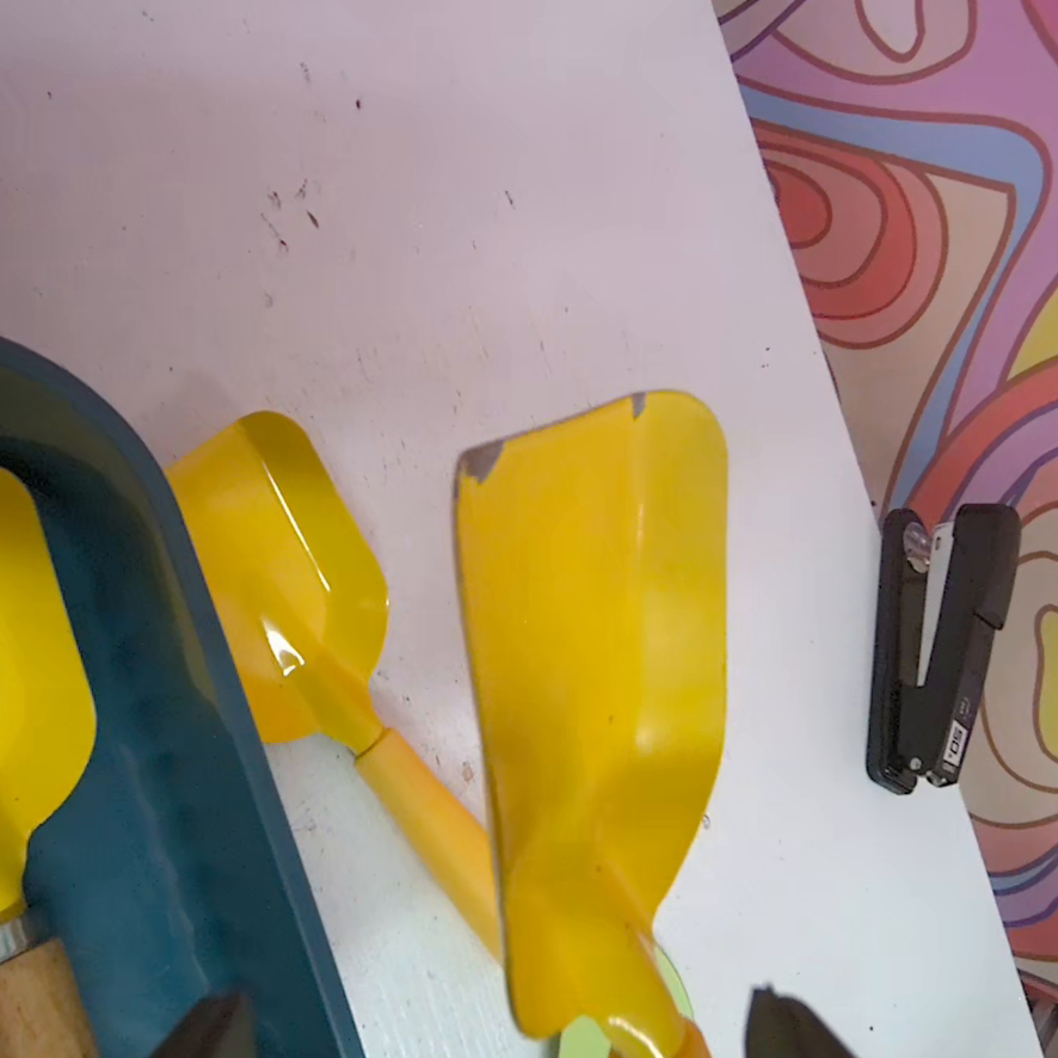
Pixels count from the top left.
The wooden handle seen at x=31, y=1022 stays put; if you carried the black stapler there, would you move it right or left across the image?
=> left
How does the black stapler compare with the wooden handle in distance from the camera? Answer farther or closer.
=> farther
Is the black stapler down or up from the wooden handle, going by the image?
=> up
